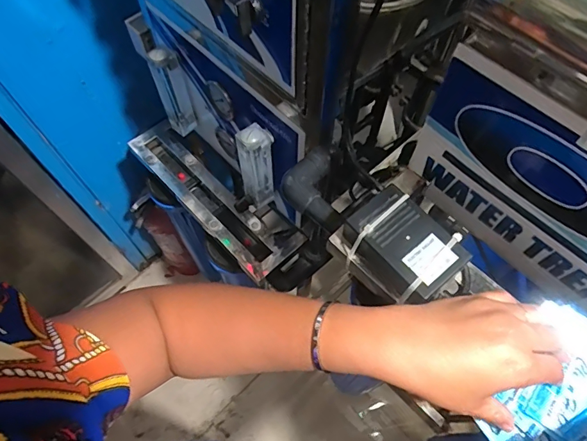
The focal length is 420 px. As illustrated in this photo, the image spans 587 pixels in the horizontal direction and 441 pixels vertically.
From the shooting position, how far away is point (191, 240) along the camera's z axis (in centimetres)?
103.1

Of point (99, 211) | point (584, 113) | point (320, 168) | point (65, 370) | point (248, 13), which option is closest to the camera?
point (65, 370)

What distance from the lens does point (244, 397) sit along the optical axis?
1.304 meters

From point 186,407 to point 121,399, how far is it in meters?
1.110

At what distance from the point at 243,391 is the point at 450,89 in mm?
1204

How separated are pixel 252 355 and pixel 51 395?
136 mm

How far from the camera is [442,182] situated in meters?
0.412

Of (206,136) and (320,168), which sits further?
(206,136)

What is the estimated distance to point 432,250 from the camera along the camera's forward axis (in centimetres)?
35.9

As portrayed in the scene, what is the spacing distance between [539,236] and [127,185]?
1.030 m

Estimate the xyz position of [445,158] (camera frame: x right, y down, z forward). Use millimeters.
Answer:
(143, -58, 391)

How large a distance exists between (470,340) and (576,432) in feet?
0.405

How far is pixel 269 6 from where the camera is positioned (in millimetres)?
418

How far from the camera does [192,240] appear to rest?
103.0cm

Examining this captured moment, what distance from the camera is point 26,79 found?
913mm

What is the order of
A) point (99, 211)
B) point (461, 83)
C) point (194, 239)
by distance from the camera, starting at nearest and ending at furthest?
point (461, 83)
point (194, 239)
point (99, 211)

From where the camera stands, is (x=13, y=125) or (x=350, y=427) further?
(x=350, y=427)

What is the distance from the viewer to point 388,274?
1.201 feet

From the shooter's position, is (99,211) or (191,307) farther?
(99,211)

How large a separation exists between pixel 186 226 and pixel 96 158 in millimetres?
314

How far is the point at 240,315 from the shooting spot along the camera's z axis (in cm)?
33.4

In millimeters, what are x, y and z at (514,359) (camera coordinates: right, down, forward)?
(148, 93, 278)

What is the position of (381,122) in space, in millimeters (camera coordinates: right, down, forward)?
(249, -277, 1176)
